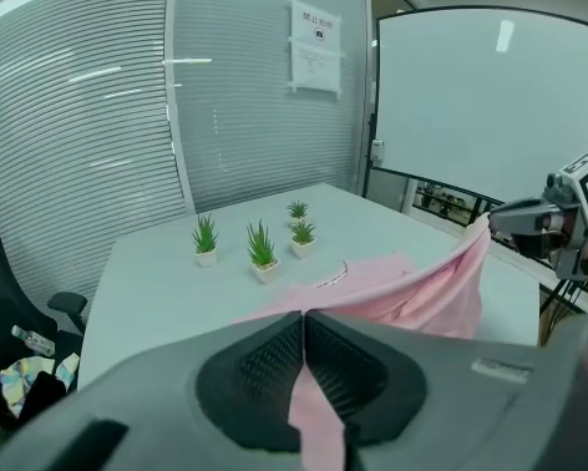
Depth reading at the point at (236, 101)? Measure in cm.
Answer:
Roughly 65.8 centimeters.
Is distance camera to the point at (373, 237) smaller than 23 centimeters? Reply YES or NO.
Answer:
NO.
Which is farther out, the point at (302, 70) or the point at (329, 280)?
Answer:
The point at (302, 70).
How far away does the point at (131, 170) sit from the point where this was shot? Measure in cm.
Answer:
Roughly 55.9 centimeters.
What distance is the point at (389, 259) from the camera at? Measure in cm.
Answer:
Roughly 44.7 centimeters.
